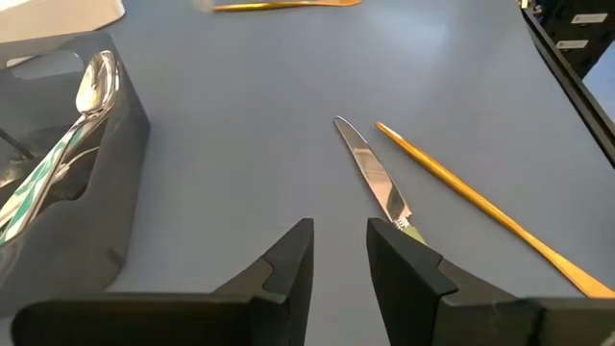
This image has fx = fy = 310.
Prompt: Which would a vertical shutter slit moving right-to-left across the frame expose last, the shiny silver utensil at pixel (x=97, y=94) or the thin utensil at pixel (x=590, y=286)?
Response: the shiny silver utensil

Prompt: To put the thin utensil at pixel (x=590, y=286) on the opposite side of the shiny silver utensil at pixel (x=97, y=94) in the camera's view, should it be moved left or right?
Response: left

